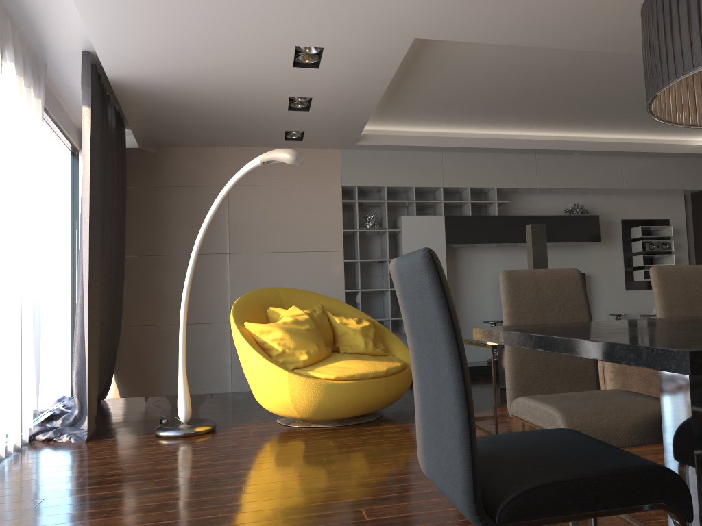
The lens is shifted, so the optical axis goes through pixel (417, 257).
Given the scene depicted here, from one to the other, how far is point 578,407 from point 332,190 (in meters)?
4.82

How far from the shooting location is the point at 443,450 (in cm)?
129

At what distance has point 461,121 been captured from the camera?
6.28 meters

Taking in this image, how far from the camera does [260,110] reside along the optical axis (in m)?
5.10

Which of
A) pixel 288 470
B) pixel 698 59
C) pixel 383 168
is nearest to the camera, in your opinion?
pixel 698 59

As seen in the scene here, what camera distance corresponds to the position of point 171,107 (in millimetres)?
4924

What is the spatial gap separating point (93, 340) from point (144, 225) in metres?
2.05

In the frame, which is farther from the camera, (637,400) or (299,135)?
(299,135)

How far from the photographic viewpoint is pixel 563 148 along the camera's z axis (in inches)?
271

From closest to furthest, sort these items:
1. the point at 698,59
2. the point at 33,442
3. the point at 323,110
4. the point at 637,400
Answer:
the point at 698,59
the point at 637,400
the point at 33,442
the point at 323,110

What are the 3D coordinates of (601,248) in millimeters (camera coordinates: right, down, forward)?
(2313, -101, 7572)

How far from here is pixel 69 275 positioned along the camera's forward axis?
18.9 ft

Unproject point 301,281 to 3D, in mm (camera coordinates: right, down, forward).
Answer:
(-1205, 251, 6263)

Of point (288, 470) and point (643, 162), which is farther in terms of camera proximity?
point (643, 162)

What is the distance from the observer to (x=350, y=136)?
600cm

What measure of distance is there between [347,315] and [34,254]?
7.72ft

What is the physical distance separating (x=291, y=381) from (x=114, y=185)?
2.73 meters

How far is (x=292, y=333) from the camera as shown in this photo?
4190 mm

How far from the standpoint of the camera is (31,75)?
4.14 metres

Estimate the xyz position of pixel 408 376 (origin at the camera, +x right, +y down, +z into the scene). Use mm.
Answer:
(-70, 906, 4575)

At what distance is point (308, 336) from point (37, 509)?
194 cm

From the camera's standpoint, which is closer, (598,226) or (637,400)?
(637,400)

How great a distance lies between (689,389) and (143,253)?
5.70 metres
